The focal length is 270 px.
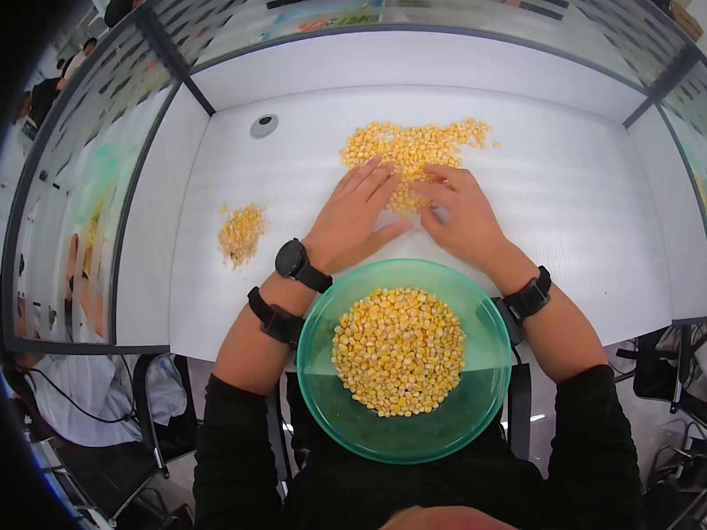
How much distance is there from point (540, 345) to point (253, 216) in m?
0.45

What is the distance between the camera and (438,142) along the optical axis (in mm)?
387

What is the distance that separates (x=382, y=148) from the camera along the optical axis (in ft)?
1.30

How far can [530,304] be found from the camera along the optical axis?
273 millimetres

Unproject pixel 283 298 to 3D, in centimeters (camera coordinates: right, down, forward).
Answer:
(-8.5, 4.0, 31.8)

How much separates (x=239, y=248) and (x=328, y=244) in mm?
164

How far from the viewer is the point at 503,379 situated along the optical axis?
0.811 ft

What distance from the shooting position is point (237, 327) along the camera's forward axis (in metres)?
0.32

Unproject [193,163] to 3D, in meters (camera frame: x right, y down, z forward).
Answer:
(-0.338, -0.200, 0.458)

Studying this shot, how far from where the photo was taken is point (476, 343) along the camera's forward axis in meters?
0.33

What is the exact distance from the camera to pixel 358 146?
0.40 metres

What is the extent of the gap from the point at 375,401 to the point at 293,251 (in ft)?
0.71

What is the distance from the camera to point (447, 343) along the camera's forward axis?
12.64 inches

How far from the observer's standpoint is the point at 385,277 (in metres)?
0.33

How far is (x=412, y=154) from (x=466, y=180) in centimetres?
10.6

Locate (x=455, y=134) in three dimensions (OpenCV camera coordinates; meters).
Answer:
(0.161, -0.218, 0.387)
